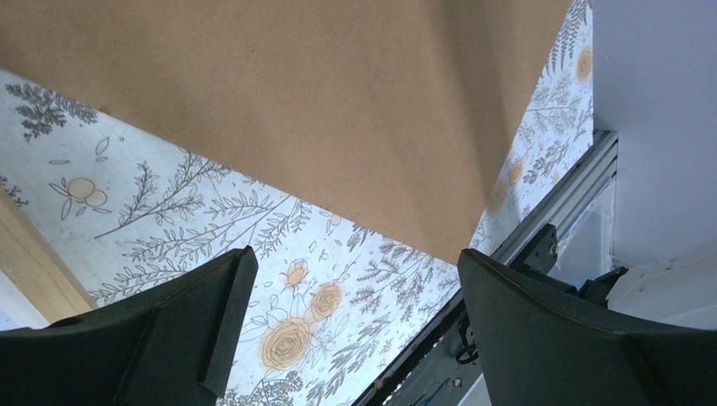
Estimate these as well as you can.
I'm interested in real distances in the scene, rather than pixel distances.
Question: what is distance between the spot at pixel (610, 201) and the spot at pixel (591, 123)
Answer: 18.3 cm

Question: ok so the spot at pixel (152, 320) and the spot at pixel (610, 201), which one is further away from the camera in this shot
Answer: The spot at pixel (610, 201)

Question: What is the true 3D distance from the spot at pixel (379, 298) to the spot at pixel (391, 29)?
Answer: 21.2 cm

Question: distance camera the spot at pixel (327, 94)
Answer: 23.4 cm

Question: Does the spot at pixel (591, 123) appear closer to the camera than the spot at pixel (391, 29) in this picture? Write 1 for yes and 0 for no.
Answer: 0

